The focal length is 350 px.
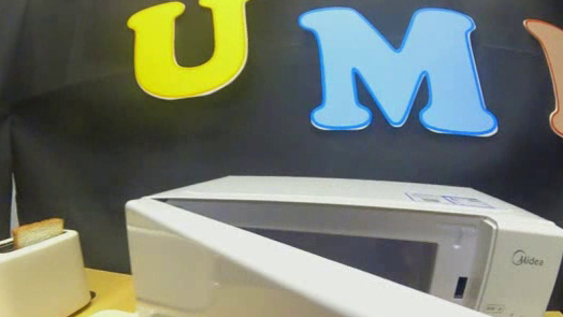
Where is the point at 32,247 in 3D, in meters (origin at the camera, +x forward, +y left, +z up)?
(0.399, 0.355, -0.126)

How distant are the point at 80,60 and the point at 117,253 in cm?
55.4

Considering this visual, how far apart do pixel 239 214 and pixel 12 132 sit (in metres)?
0.842

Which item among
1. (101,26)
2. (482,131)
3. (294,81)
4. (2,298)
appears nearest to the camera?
(2,298)

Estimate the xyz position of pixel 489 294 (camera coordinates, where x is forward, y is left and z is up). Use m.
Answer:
(0.215, -0.164, -0.098)

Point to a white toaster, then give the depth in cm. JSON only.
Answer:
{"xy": [25, 286], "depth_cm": 36.7}

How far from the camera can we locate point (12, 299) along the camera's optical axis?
0.340m

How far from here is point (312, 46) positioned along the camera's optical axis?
2.058 feet

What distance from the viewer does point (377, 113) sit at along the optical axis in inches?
23.37

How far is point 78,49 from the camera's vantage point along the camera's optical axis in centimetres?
74.6

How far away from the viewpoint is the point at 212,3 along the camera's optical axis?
2.233 ft

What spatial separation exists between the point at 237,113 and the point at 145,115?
200mm

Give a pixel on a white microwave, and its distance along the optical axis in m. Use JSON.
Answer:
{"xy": [475, 247], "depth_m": 0.234}

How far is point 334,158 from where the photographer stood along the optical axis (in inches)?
24.19

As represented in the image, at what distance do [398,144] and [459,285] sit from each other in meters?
0.371

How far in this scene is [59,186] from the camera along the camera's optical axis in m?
0.731

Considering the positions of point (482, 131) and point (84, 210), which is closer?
point (482, 131)

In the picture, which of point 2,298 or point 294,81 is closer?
point 2,298

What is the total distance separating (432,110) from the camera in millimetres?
562
